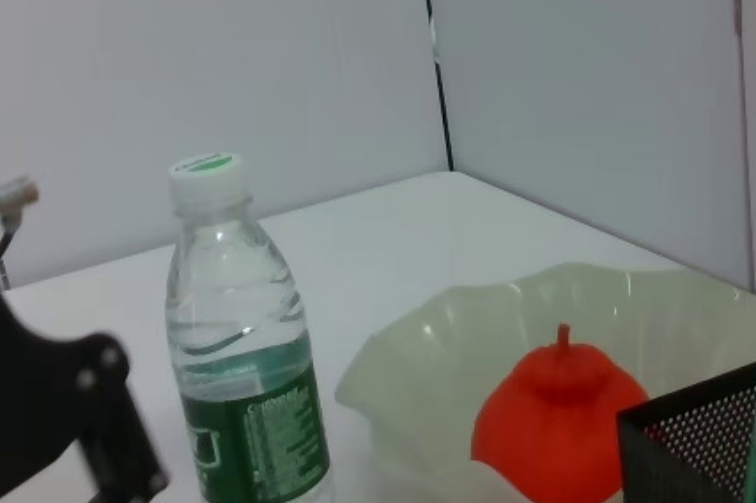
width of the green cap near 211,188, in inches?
1.2 inches
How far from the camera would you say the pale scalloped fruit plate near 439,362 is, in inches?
22.5 inches
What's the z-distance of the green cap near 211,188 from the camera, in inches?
17.3 inches
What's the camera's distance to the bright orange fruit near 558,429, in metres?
0.451 metres
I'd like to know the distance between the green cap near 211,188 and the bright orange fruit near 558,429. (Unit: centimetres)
17.6 centimetres
